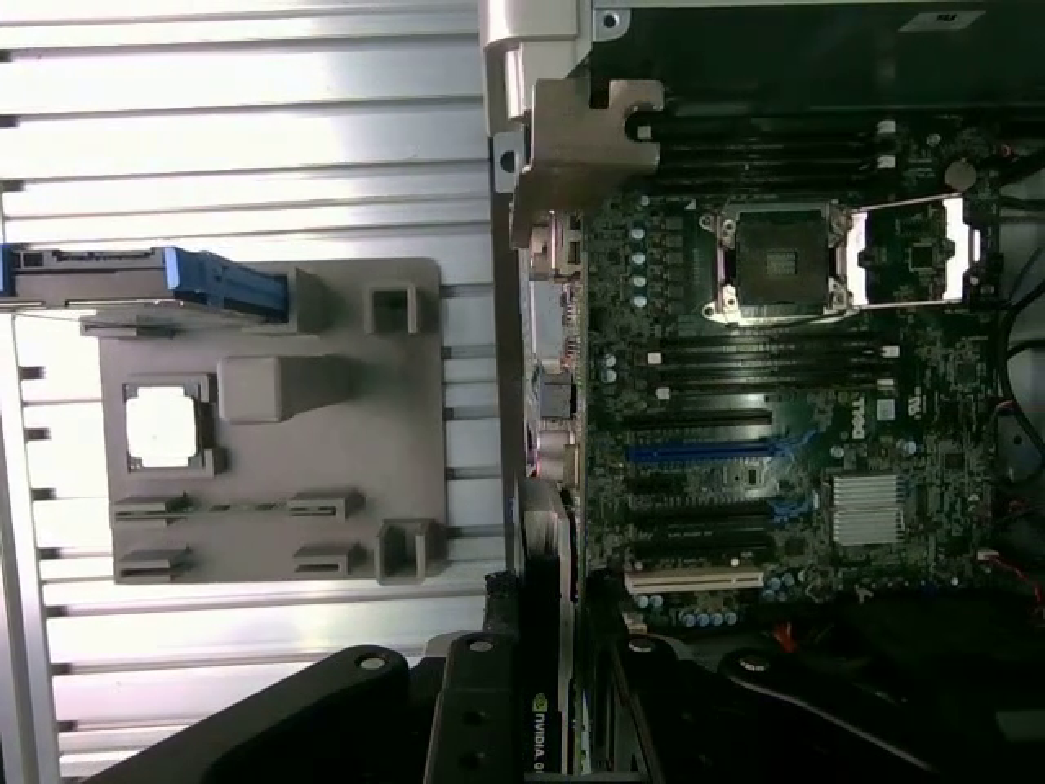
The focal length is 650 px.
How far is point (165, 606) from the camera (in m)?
0.429
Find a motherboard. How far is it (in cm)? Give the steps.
Position in the image: (789, 379)
Edge pixels: (785, 194), (794, 601)
Apparent span = √((794 - 785)² + (601 - 194)²) = 407 px
Actual span ≈ 26.0 cm
Depth = focal length · actual span / apparent span = 650 · 26.0 / 407 = 41.5 cm
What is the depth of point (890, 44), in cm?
30.7
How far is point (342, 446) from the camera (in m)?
0.419
